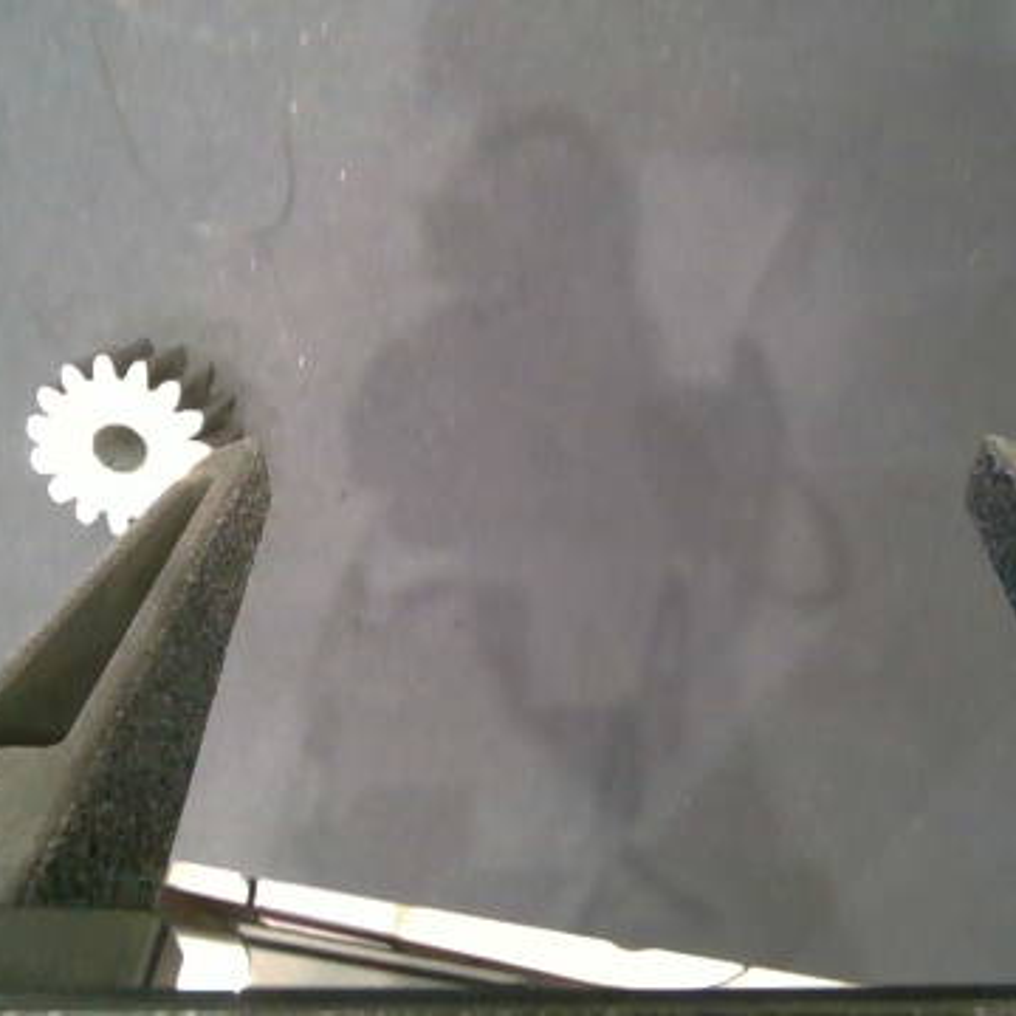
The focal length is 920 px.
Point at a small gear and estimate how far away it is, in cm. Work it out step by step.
Pixel: (136, 419)
Edges: (49, 486), (194, 364)
Apparent size = sqrt((194 - 49)^2 + (486 - 364)^2) = 189 px
Physical size ≈ 5.4 cm
Depth = focal length * physical size / apparent size = 920 * 5.4 / 189 = 26.3 cm
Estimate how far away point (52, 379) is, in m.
0.275
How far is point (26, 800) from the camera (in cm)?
7.0
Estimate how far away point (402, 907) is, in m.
0.347
